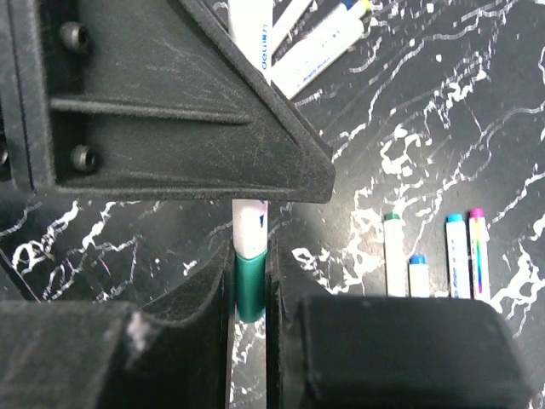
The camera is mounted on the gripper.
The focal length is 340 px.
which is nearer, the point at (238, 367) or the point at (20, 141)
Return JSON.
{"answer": "point at (20, 141)"}
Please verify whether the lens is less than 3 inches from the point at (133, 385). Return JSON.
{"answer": true}
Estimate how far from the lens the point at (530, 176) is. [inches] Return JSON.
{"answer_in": 10.2}
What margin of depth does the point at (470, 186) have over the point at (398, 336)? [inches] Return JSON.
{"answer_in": 9.2}
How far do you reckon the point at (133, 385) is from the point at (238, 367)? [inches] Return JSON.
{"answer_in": 10.6}
